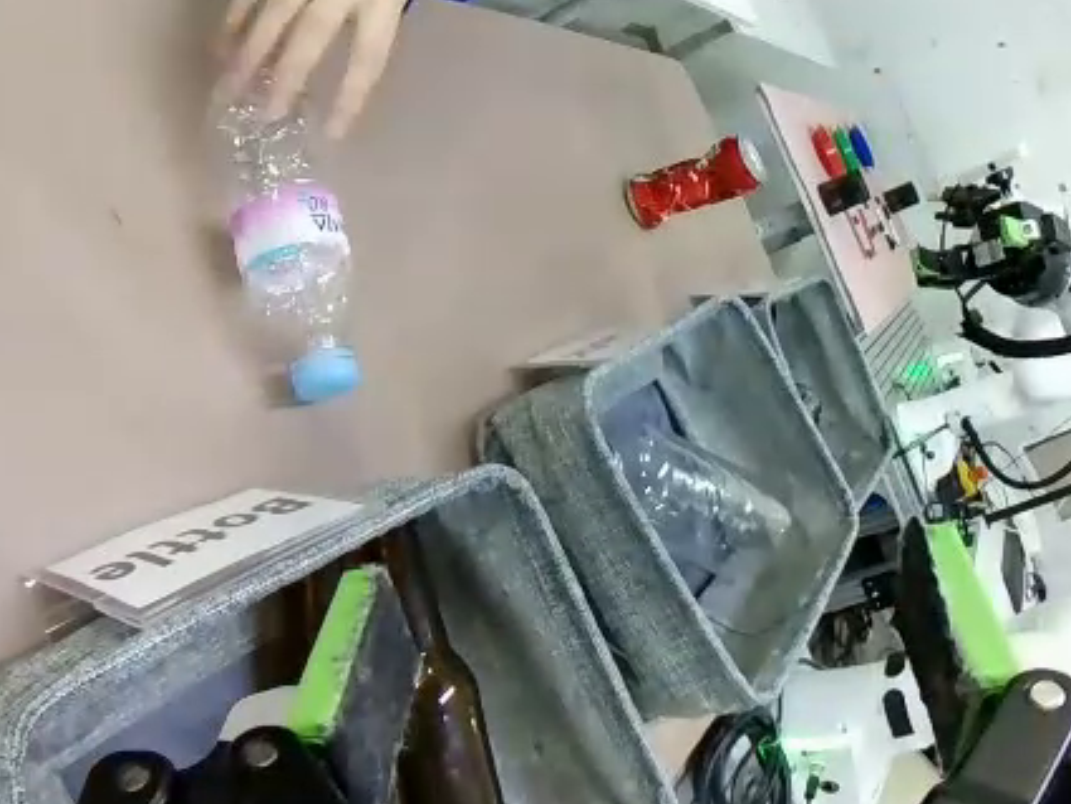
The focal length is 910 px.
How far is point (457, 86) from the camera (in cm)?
66.4
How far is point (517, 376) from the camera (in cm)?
59.7
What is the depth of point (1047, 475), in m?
2.329
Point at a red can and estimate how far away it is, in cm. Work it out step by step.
Pixel: (691, 180)
Edge pixels: (630, 212), (760, 156)
Apparent size = √((760 - 630)² + (212 - 156)²) = 142 px
True size ≈ 13.0 cm
Distance from the camera = focal length · true size / apparent size = 910 · 13.0 / 142 = 83.3 cm
